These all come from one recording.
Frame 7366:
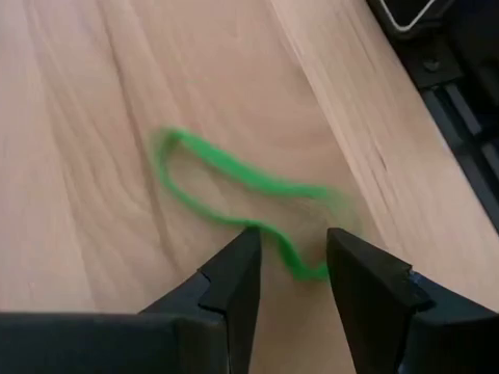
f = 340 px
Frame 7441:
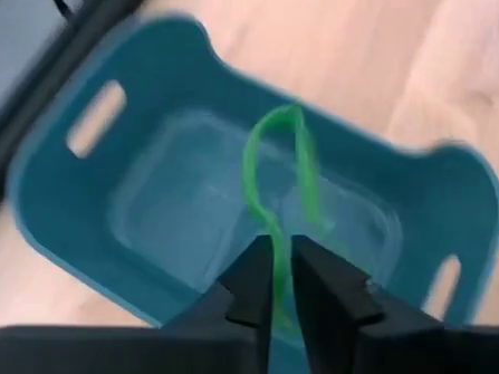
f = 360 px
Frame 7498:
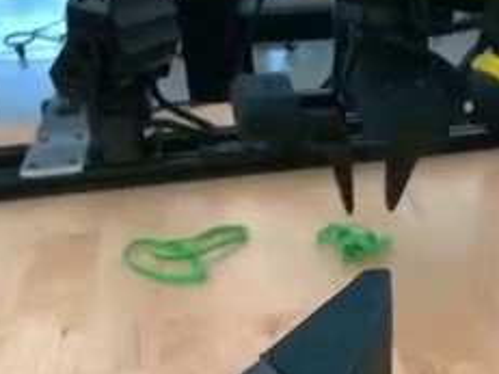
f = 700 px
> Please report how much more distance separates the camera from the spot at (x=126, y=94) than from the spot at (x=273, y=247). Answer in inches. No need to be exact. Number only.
4
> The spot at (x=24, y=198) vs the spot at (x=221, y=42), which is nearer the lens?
spot at (x=24, y=198)
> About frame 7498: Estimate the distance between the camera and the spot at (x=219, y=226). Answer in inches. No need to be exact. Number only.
22
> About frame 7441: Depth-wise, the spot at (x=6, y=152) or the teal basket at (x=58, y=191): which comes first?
teal basket at (x=58, y=191)
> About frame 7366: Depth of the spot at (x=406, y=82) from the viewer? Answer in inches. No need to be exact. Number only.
5
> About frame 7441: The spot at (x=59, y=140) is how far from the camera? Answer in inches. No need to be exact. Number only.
5
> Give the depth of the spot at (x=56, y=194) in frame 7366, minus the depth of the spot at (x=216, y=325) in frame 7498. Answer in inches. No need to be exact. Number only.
-14
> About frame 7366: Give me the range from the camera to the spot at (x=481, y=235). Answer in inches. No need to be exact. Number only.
5
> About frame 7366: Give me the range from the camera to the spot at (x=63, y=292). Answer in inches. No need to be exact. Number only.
4
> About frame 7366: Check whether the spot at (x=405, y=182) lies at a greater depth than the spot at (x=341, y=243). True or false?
True.
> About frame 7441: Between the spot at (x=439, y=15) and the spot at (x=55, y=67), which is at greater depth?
spot at (x=439, y=15)
